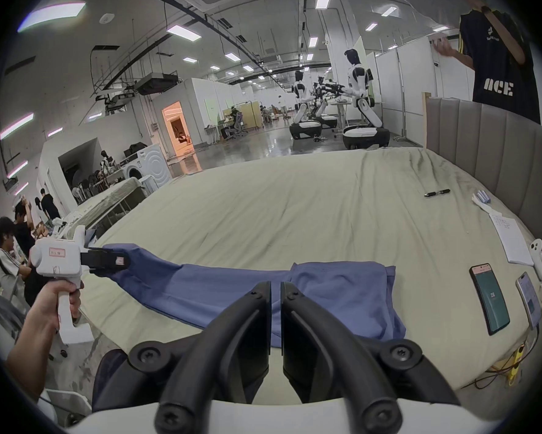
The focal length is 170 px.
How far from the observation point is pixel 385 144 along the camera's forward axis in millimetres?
1997

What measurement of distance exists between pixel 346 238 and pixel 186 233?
0.48 m

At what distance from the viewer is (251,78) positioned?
5.95 m

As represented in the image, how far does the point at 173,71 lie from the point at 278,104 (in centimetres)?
484.2

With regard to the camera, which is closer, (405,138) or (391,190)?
(391,190)

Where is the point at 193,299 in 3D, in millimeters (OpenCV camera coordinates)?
(-158, 168, 308)

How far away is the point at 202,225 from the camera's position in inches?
22.05

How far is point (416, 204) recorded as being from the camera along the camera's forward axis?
15.89 inches

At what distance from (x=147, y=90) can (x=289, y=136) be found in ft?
18.72

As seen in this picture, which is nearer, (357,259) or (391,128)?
(357,259)

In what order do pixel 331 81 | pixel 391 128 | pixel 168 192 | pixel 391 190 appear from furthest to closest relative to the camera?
pixel 391 128
pixel 331 81
pixel 168 192
pixel 391 190

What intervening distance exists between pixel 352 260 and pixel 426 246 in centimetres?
18.9

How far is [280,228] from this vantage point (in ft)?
1.52

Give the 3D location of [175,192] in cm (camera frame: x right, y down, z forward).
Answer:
(-58.3, -14.6, 96.1)

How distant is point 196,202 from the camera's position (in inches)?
29.08

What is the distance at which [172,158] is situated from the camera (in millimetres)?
6472

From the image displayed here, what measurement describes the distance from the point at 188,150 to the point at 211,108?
2.11 metres

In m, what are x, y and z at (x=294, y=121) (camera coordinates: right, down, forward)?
(0.534, -2.133, 3.526)

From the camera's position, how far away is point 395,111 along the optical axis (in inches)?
96.54

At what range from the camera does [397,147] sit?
33.38 inches

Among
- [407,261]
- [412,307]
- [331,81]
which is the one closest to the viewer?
[412,307]

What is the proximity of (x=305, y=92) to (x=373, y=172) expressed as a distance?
3.37 m

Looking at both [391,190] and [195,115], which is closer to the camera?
[391,190]
